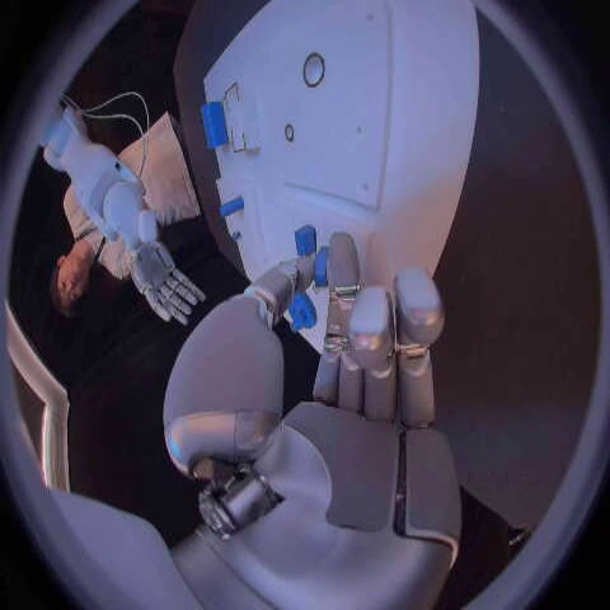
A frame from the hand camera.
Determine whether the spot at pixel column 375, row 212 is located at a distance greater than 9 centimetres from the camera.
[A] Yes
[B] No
[A] Yes
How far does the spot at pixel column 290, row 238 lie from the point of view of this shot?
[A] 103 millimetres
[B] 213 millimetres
[B] 213 millimetres
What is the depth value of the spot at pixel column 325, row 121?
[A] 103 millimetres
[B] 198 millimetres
[A] 103 millimetres
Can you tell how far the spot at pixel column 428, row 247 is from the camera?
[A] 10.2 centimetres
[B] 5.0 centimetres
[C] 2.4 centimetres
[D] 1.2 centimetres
[A] 10.2 centimetres
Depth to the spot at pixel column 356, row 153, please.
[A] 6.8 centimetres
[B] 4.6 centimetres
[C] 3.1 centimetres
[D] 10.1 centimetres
[D] 10.1 centimetres
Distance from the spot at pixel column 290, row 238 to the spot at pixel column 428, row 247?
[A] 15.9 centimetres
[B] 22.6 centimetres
[A] 15.9 centimetres
